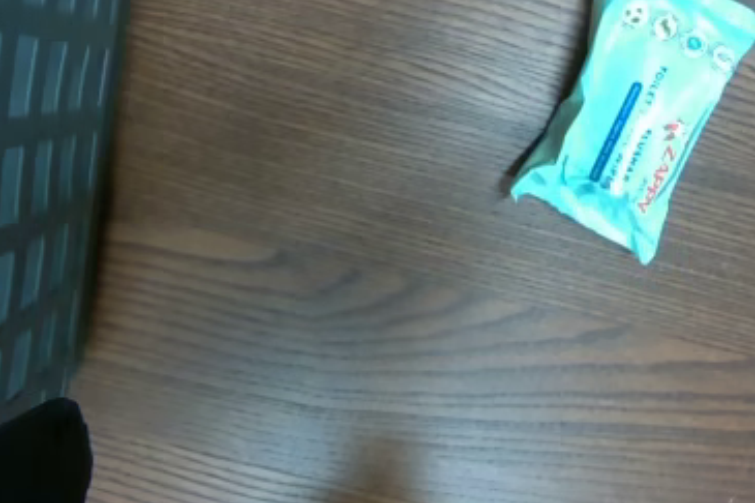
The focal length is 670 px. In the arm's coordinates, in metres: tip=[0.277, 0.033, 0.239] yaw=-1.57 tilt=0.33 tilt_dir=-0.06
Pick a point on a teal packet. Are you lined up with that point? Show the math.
Teal packet: at (673, 34)
Spot straight below the gripper: (419, 204)
Error right in the image ≈ 0.114 m
Error up in the image ≈ 0.082 m
Image right, in the arm's axes = (cos(yaw), sin(yaw)) = (cos(-1.57), sin(-1.57)) = (0.001, -1.000)
Image up, in the arm's axes = (-sin(yaw), cos(yaw)) = (1.000, 0.001)
Move = error right · image right + error up · image up = 0.114 · (0.001, -1.000) + 0.082 · (1.000, 0.001) = (0.082, -0.114) m
New position = tip + move = (0.277, 0.033) + (0.082, -0.114) = (0.359, -0.081) m
Length of the move = √(0.082² + (-0.114)²) = 0.140 m
Lined up (within 0.02 m)? 0.140 ≥ 0.02, so no
